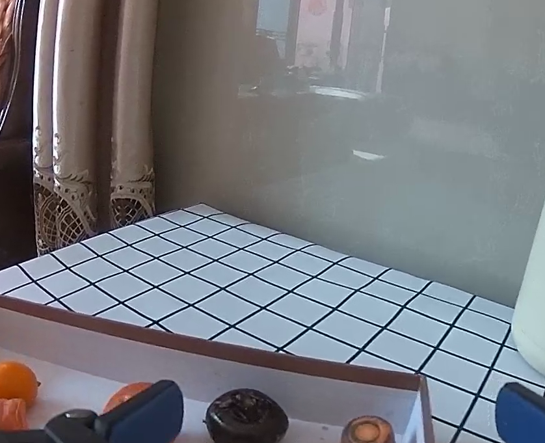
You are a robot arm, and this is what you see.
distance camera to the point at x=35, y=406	0.266 metres.
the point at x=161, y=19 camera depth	0.682 metres.
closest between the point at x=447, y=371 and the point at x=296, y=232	The point at x=447, y=371.
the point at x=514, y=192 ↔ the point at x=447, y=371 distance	0.202 metres.
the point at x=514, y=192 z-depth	0.430 metres.
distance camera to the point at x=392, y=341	0.369 metres.
